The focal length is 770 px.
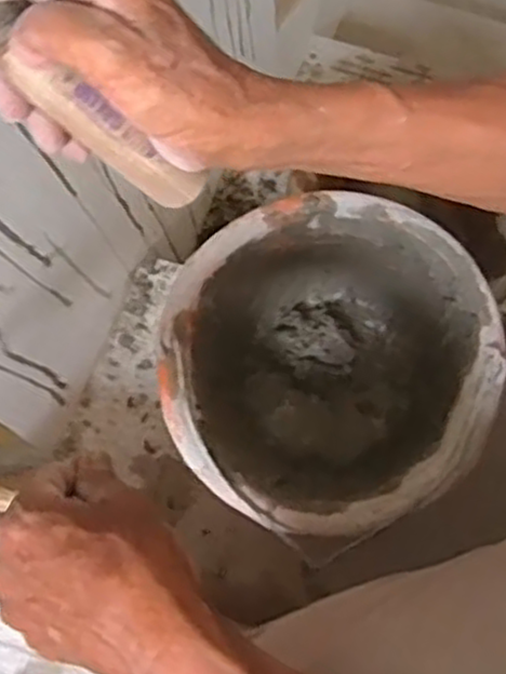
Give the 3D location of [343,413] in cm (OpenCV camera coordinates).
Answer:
(8.3, 6.7, 70.6)

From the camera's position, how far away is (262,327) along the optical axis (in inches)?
27.79

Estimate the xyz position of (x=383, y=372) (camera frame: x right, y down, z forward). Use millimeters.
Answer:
(120, 31, 705)

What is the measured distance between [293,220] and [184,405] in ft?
0.539

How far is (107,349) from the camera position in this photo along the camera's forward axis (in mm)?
759

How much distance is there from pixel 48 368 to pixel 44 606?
1.026ft

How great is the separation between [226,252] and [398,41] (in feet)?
3.317

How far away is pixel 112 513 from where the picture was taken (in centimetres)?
37.4

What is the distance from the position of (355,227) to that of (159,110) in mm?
325

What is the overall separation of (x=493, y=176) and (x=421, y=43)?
117.8 cm

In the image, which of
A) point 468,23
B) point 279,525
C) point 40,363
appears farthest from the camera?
point 468,23

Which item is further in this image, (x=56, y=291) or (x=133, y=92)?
(x=56, y=291)

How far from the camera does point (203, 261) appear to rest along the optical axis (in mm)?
604

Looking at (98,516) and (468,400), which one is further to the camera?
(468,400)

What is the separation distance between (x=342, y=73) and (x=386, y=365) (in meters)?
0.680

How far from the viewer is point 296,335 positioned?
0.693m

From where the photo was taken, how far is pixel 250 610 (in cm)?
67.9

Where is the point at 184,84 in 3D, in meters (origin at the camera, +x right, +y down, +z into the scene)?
(-0.029, -0.105, 0.313)

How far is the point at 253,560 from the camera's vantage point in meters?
0.696

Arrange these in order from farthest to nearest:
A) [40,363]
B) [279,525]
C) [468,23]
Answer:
[468,23]
[40,363]
[279,525]

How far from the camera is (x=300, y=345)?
69.2 centimetres

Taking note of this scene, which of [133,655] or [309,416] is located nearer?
[133,655]

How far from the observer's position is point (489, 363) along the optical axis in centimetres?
55.6
